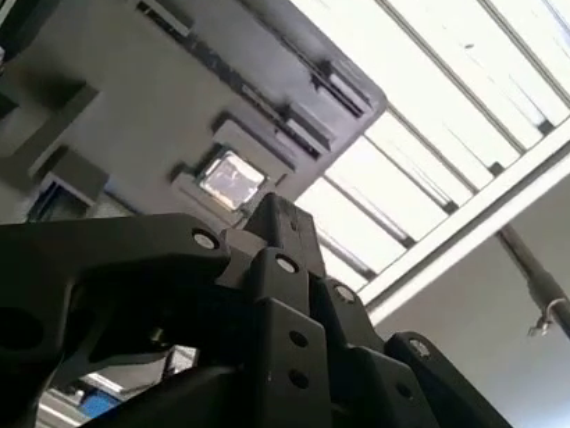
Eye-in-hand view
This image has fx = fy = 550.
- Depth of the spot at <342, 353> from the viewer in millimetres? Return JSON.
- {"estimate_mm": 102}
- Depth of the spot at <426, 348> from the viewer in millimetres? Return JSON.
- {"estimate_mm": 117}
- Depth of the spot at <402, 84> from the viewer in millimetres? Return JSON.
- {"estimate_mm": 353}
